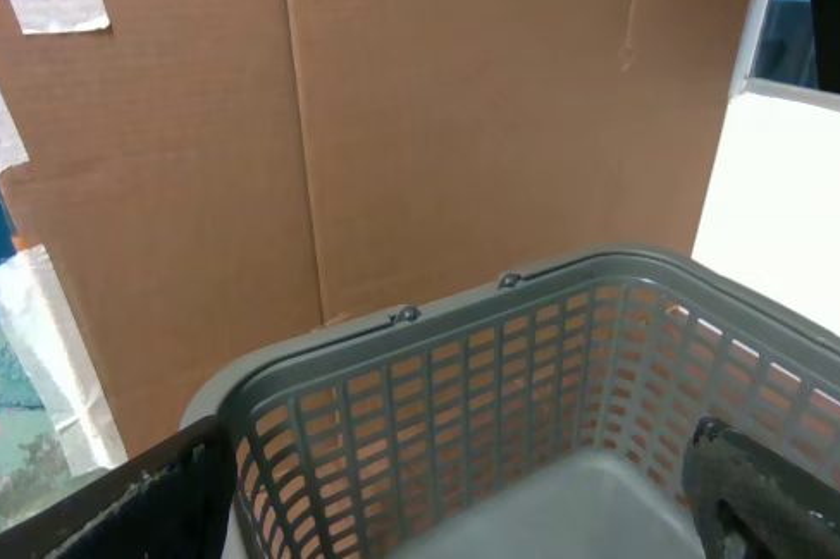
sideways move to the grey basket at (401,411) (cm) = left 4.4
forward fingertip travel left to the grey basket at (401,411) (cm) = 27.3
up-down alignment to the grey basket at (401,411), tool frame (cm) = down 24.0
